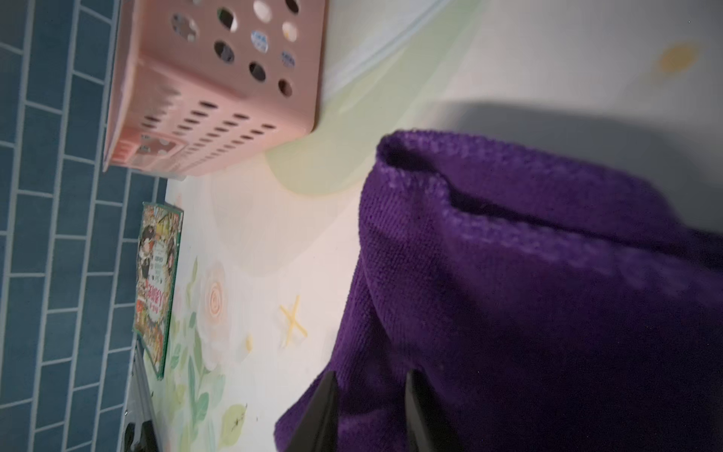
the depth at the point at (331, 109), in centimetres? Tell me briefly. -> Measured from the camera, the point at (331, 109) is 14.6 centimetres away.
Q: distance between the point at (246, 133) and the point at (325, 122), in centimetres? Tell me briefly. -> The Euclidean distance from the point at (246, 133) to the point at (325, 122) measures 5.1 centimetres.
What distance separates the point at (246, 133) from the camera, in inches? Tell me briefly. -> Seen from the camera, the point at (246, 133) lies at a depth of 6.1 inches.
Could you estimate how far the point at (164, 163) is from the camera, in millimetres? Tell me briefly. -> The distance from the camera to the point at (164, 163) is 238 millimetres.
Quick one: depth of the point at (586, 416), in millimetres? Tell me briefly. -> The camera sees the point at (586, 416) at a depth of 66 millimetres.
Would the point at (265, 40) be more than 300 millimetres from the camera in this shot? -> no
